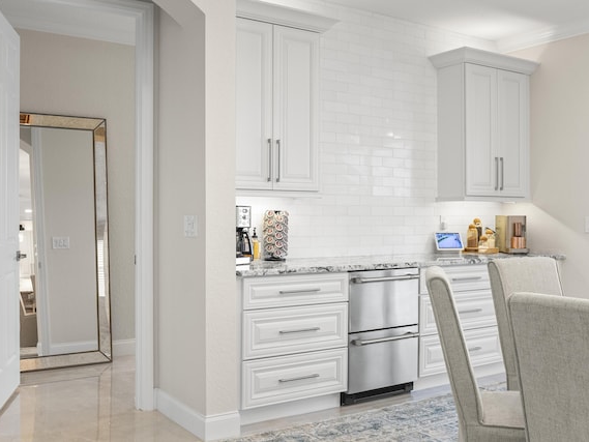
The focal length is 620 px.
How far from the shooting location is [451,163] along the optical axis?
5005 millimetres

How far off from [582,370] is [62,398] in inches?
143

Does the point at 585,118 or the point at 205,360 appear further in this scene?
the point at 585,118

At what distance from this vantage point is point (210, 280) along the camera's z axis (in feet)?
10.8

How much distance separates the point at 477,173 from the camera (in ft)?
16.3

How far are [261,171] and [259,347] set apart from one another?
1098mm

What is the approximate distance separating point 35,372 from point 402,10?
395 cm

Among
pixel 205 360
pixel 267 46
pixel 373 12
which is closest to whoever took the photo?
pixel 205 360

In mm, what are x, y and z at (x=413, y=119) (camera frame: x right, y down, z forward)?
(950, -810, 4984)

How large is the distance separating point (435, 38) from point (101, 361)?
383cm

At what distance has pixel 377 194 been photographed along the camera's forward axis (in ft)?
15.7

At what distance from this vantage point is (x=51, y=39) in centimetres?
507

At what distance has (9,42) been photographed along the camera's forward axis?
387 cm

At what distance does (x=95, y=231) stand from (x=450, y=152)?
303 centimetres

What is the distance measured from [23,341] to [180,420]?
7.16 ft

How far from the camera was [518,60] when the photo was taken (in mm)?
5135

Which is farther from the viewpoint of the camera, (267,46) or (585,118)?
(585,118)

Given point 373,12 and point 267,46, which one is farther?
point 373,12

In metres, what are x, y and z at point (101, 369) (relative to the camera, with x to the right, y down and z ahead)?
(-1.53, 1.18, 4.93)

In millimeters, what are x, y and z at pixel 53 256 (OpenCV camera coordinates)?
(-2002, 292, 5137)

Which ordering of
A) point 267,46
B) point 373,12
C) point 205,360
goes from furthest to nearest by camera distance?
point 373,12 → point 267,46 → point 205,360

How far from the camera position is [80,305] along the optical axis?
205 inches

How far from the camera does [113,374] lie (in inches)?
187
